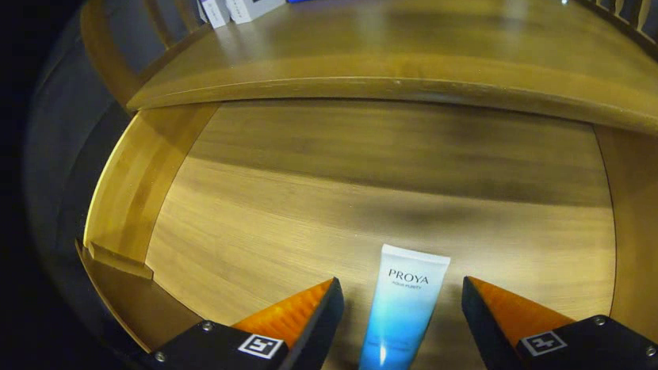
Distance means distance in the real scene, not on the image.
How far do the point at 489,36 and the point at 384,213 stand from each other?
0.545ft

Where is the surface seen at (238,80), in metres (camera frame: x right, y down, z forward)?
(-0.065, -0.077, 0.154)

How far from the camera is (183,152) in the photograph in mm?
319

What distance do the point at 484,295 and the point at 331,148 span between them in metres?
0.200

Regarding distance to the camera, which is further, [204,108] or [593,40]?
[204,108]

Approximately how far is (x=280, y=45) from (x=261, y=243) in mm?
183

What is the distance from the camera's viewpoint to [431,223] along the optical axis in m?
0.183

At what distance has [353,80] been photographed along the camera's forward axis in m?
0.115

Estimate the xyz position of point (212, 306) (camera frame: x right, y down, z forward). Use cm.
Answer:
(-11.7, 12.5, 19.8)

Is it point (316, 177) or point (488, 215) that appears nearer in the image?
point (488, 215)

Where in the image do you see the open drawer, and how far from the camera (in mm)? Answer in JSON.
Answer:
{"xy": [392, 195], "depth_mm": 208}

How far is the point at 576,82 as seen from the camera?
73 mm

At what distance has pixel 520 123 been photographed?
198mm

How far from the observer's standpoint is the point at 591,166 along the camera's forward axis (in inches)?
5.82

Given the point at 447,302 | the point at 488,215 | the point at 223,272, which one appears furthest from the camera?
the point at 223,272

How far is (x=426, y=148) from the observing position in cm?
22.2

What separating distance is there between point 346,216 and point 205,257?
0.492ft

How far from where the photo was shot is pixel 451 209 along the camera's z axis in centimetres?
18.3
